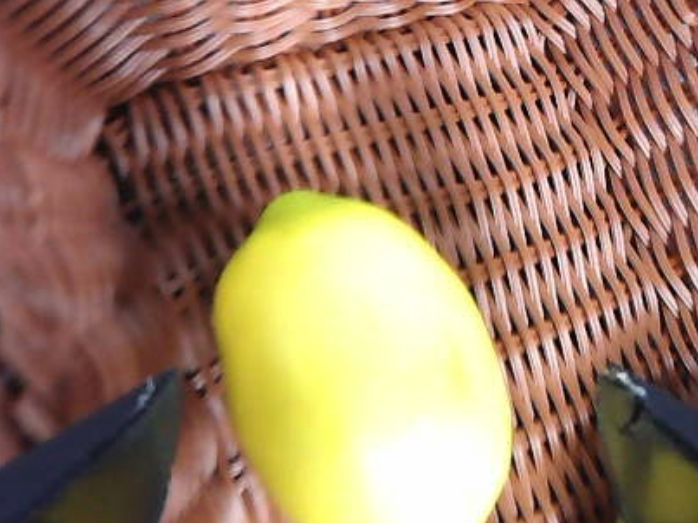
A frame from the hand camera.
**Is the wicker basket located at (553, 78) sitting left or right of the fingertips? Answer in a sentence.**
Aligning the TCP with the wicker basket requires a shift to the right.

**Is the wicker basket higher or lower than the gripper's aim point in the wrist camera, and by what distance? Answer in a sentence.**
The TCP, moving up or down in the tool frame to center on the wicker basket, needs to go 3.3 cm up.

**Forward distance along the gripper's axis, fingertips to the wicker basket? Answer in a sentence.**
The forward distance from the fingertips along the approach axis to the wicker basket is 12.0 cm.

**How far ahead of your fingertips is the yellow lemon, counting only the way the gripper faces? Answer in a sentence.**
Counting only the direction the gripper points, the yellow lemon is ahead of the jaw tips by 1.4 cm.

